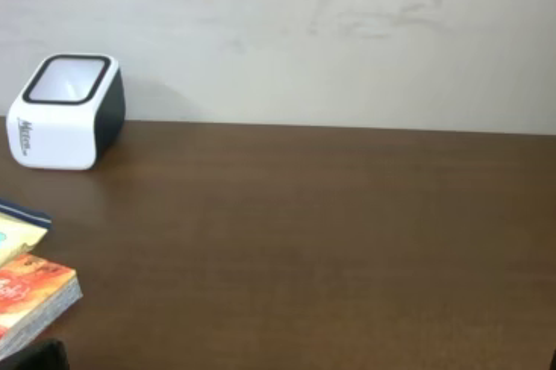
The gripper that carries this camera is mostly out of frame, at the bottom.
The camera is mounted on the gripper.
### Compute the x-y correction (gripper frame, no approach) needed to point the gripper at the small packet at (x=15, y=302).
Left by 18.0 cm; down by 11.9 cm

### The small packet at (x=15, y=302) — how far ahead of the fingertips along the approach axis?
Roughly 17.1 cm

